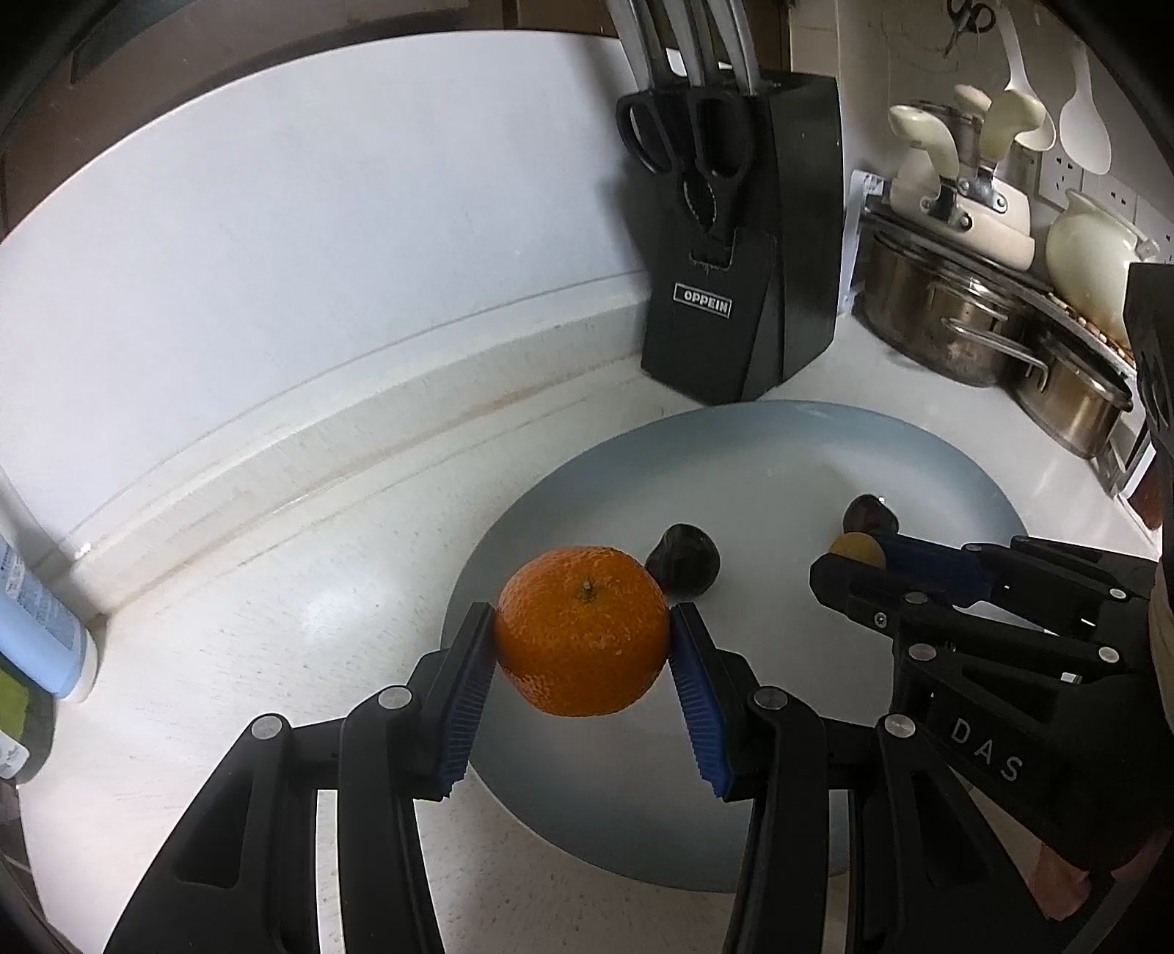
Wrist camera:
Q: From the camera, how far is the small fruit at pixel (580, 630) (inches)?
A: Roughly 3.9 in.
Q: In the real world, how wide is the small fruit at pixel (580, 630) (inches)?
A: Roughly 1.7 in.
